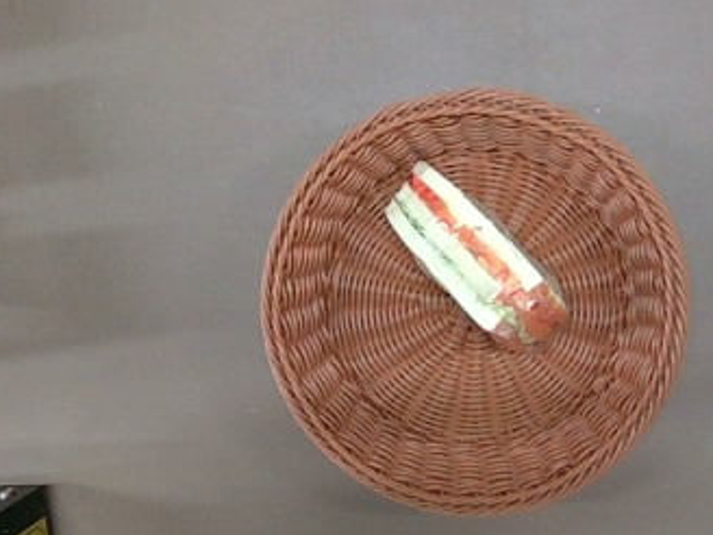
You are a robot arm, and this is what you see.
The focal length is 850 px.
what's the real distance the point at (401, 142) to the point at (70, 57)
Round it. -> about 0.26 metres
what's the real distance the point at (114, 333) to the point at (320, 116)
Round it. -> about 0.23 metres
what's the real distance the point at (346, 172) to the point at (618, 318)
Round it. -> about 0.22 metres
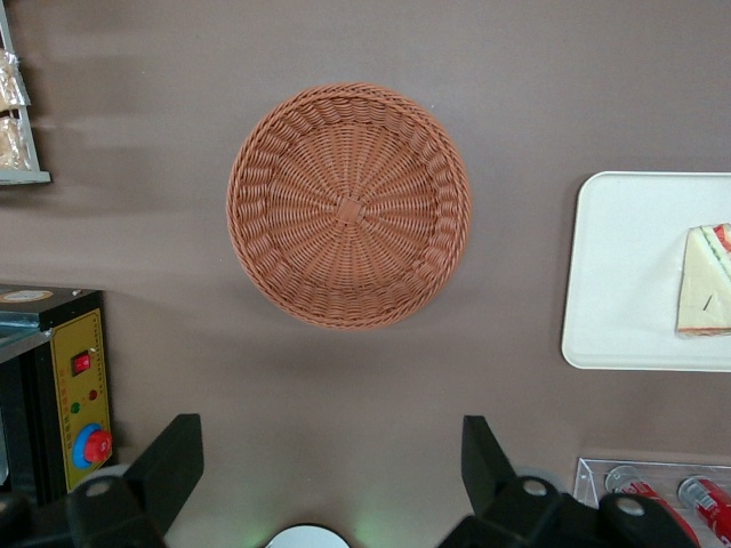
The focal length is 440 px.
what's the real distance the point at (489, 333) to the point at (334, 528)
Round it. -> about 0.39 metres
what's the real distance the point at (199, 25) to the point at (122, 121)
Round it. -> about 0.16 metres
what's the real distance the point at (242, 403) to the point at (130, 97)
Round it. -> about 0.44 metres
